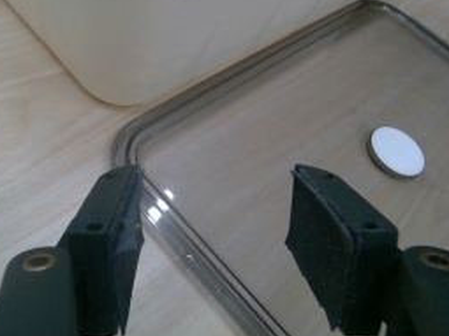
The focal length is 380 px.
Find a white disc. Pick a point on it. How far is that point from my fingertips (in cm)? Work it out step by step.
Where the fingertips would meet: pixel (212, 196), depth ≈ 11.4 cm
White disc: pixel (395, 153), depth ≈ 22.8 cm
Forward = object depth − fingertip depth = 22.8 − 11.4 = 11.4 cm
Right of the fingertips ≈ 11.9 cm
Down from the fingertips ≈ -1.8 cm
Total distance = √(forward² + right² + down²) = √(11.4² + 11.9² + (-1.8)²) = 16.6 cm
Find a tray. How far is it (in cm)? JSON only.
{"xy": [361, 74], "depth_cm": 27.5}
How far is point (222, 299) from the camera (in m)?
0.163
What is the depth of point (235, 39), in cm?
21.4
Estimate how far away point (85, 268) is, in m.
0.069
